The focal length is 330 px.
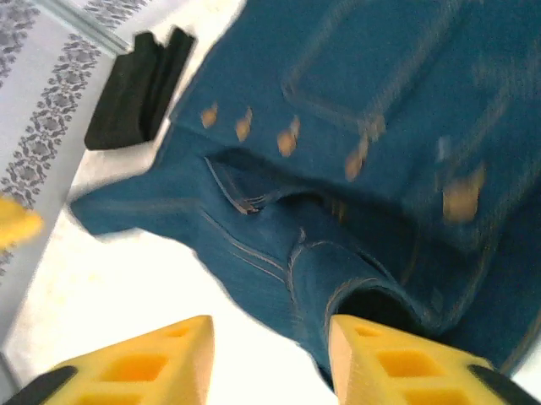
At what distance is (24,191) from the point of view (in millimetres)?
698

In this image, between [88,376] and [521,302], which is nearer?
[88,376]

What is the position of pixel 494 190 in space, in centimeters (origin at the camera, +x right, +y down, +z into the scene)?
(11.8, -0.8, 17.4)

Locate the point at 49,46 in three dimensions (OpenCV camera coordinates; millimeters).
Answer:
(-487, -351, 723)

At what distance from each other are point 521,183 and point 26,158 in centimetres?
84.4

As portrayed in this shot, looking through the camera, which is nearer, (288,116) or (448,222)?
(448,222)

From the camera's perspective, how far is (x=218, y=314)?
28.8 centimetres

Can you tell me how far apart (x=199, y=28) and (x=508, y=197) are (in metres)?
0.518

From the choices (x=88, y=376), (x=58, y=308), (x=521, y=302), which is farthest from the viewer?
(x=58, y=308)

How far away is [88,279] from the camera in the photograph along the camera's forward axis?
0.489m

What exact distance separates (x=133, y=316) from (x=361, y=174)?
0.982ft

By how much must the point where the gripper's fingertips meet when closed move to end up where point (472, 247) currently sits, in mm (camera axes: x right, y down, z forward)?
(106, -13, 81)

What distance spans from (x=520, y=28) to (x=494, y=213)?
0.118 meters

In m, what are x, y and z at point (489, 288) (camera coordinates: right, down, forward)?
(0.108, 0.041, 0.163)

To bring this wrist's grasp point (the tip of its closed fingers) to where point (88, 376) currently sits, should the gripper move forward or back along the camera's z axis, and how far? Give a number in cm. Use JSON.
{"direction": "back", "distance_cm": 3.3}

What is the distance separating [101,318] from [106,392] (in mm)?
427

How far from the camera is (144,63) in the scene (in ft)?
1.759

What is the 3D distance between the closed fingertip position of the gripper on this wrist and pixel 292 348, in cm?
15.1

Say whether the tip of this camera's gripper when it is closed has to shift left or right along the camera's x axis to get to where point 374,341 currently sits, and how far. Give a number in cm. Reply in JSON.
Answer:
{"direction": "right", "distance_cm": 2.2}

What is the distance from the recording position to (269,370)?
23.7 cm

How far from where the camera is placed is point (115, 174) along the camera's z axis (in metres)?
0.557

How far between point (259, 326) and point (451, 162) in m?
0.176

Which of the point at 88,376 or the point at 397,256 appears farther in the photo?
the point at 397,256

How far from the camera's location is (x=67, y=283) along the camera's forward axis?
53.7cm

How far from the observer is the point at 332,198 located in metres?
0.239

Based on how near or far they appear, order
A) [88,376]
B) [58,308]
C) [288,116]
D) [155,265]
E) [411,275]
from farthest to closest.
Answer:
1. [58,308]
2. [155,265]
3. [288,116]
4. [411,275]
5. [88,376]

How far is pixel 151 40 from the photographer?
0.544 meters
